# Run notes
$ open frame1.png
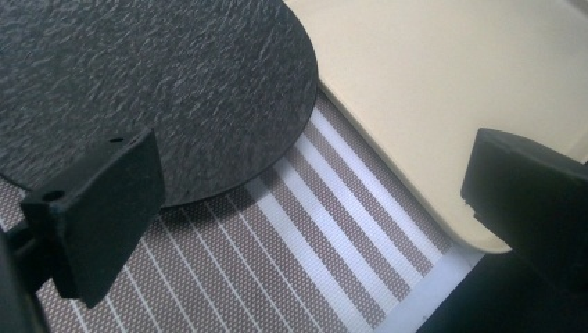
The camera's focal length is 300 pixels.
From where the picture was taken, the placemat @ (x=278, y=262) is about 16.8 cm away.
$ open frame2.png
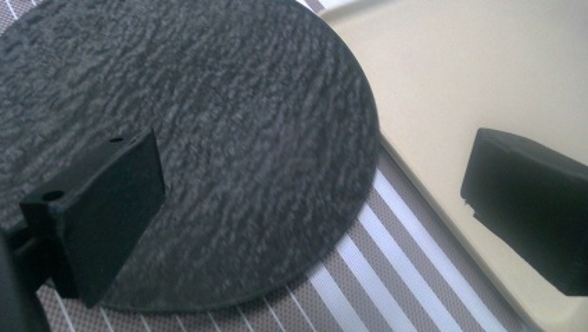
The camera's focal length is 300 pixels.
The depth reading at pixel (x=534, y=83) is 25.6 cm.
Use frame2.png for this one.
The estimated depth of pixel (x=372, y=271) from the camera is 16.8 cm.
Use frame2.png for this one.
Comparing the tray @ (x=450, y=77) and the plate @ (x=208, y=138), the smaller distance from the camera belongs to the plate.
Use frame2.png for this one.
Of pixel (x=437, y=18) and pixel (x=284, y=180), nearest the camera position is pixel (x=284, y=180).
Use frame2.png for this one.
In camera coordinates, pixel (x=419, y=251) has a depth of 17.9 cm.
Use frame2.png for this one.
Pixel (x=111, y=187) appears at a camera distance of 6.4 cm.
